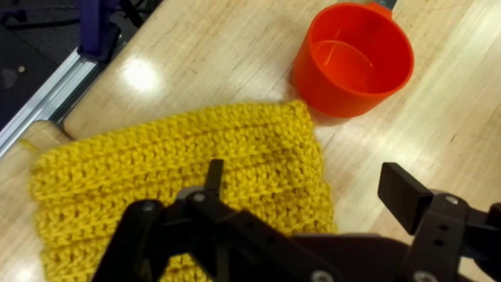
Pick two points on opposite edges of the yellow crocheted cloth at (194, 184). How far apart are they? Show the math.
True span ≈ 16.6 cm
Edge pixels: (34, 217), (321, 159)
Span in pixels = √((321 − 34)² + (217 − 159)²) = 293 px
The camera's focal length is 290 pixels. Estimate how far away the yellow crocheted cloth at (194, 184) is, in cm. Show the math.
Distance from the camera = focal length × true span / span in pixels = 290 × 16.6 / 293 = 16.4 cm
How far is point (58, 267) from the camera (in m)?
0.154
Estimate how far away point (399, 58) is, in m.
0.170
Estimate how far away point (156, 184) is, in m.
0.165
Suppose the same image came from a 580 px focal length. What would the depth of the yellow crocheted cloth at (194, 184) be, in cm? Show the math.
Distance from the camera = focal length × true span / span in pixels = 580 × 16.6 / 293 = 32.9 cm
